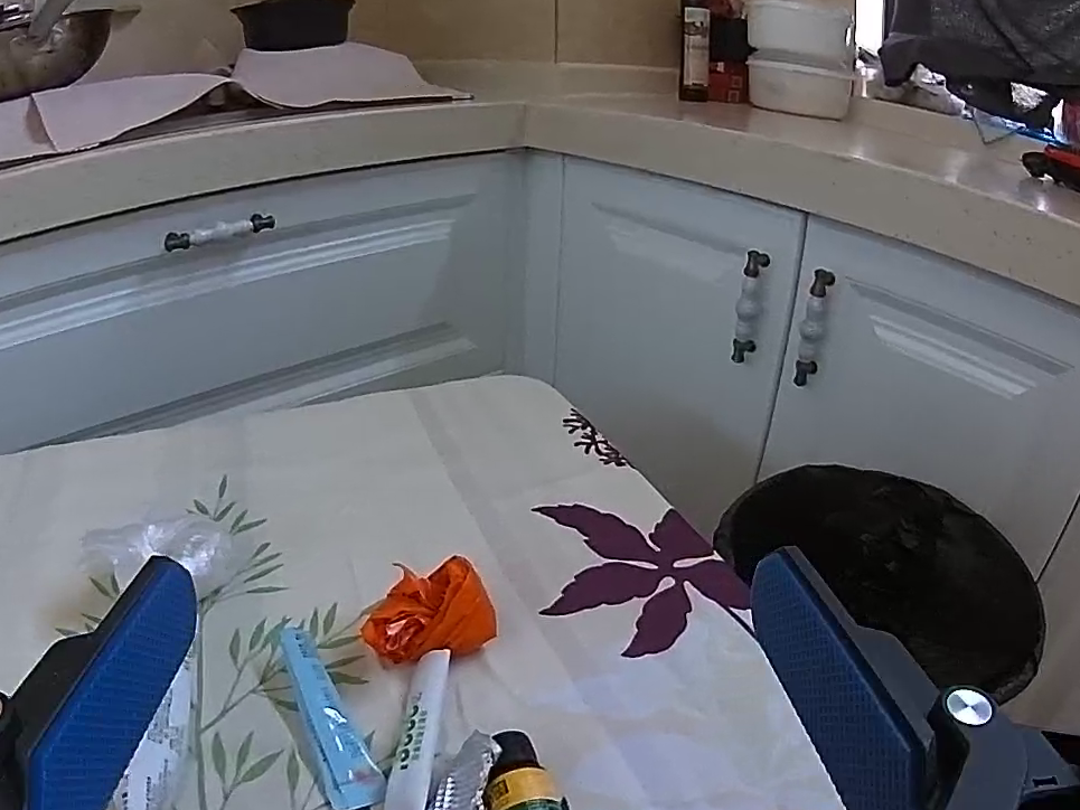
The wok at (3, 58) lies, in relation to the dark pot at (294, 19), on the left side of it in the image.
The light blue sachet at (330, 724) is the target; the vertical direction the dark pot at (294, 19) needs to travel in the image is down.
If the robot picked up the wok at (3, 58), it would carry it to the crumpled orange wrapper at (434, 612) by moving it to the right in the frame.
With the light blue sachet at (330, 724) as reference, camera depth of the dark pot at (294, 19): farther.
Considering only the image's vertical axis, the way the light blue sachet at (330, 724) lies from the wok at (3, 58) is down.
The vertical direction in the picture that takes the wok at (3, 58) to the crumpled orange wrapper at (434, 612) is down.
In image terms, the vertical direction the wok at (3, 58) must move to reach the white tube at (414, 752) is down.
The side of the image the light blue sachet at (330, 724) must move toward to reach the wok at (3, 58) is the left.
